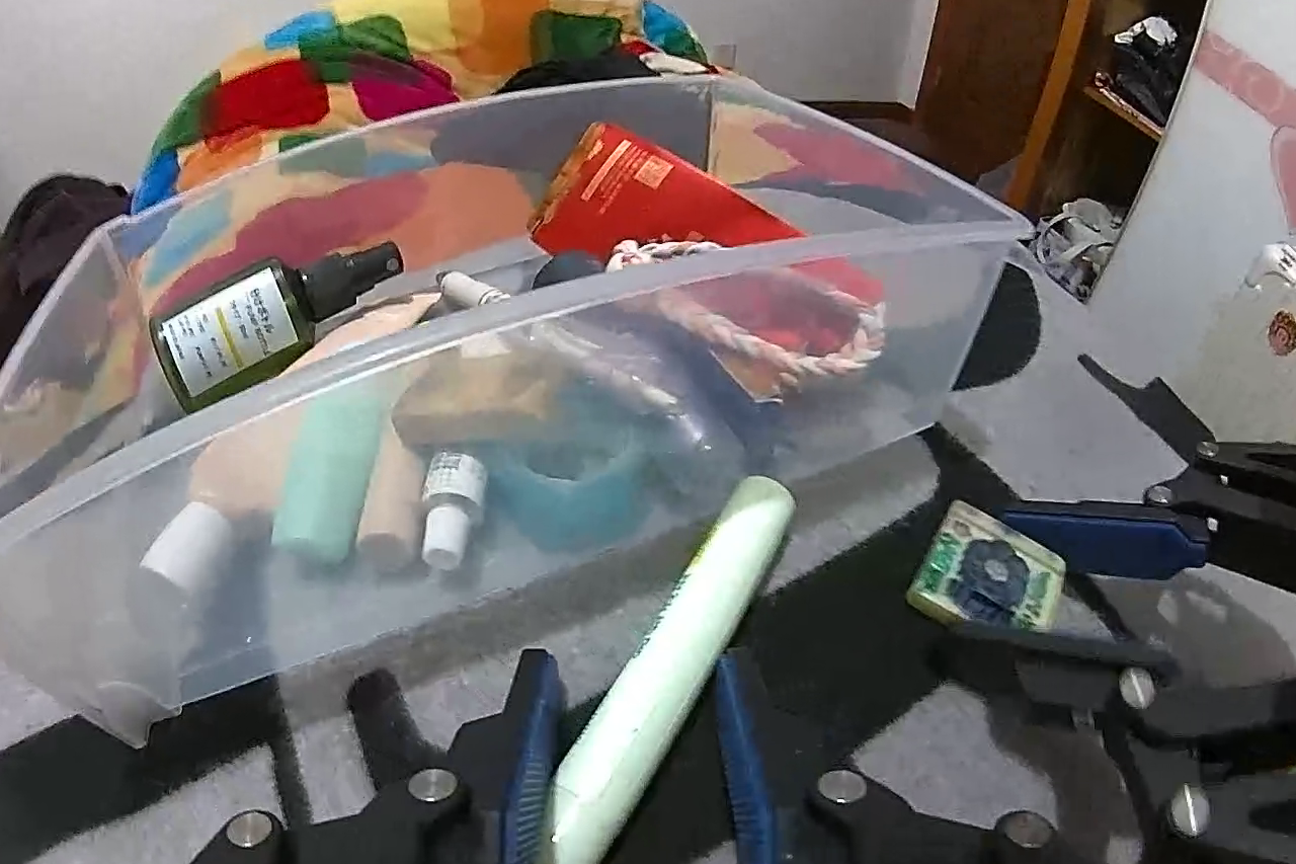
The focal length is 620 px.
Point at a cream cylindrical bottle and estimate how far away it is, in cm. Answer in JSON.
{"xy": [602, 775], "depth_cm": 10.2}
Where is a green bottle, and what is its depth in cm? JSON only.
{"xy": [248, 326], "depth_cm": 16.3}
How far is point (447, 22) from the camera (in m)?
0.593
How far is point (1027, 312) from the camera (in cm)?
23.1
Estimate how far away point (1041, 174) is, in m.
1.062
